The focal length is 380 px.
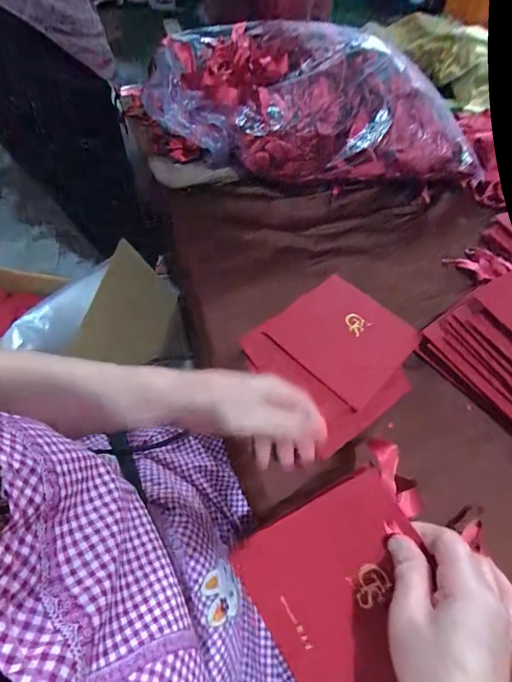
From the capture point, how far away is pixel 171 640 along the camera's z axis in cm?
21.8

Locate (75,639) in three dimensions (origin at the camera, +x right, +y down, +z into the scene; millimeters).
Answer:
(-78, 129, 163)

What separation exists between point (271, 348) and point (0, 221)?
1342 mm

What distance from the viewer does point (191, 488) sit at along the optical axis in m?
0.389

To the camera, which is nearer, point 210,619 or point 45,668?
point 45,668

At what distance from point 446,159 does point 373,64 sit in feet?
0.570

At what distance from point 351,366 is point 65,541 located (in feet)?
1.054

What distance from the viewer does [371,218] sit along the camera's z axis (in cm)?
57.1

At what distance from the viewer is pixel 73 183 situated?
1161 millimetres

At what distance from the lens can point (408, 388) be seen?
42.8cm

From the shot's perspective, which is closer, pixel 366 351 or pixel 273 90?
pixel 366 351

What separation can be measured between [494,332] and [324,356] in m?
0.180

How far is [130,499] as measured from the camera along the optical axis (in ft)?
0.892

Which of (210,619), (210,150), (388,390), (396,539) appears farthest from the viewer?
(210,150)

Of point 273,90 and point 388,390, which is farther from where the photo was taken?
point 273,90

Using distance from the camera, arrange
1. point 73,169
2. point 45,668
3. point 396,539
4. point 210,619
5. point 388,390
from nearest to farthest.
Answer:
1. point 45,668
2. point 396,539
3. point 210,619
4. point 388,390
5. point 73,169

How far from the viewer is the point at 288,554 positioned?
0.338 metres

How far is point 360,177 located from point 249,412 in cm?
44.1

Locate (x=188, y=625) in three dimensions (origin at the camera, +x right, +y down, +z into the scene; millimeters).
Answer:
(-42, 178, 236)

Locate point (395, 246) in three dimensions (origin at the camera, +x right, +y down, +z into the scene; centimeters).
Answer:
(20.6, -14.1, 55.9)

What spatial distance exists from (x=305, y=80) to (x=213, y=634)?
64.8 centimetres

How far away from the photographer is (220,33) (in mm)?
616

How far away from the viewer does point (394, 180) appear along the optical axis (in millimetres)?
583
